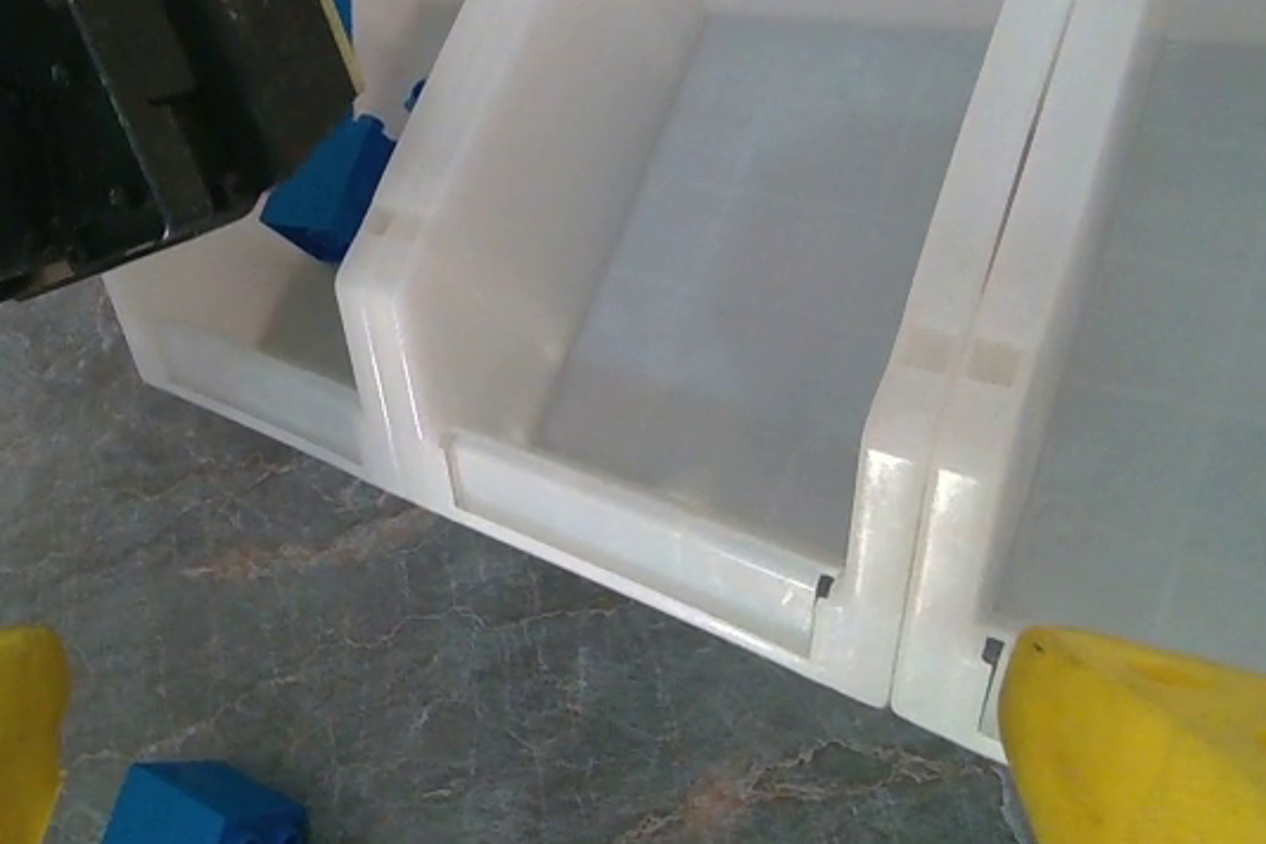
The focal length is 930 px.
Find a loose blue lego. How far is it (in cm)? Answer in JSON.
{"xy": [197, 833], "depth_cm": 23.2}
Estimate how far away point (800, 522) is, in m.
0.221
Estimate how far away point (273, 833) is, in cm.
24.4
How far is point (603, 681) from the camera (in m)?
0.232
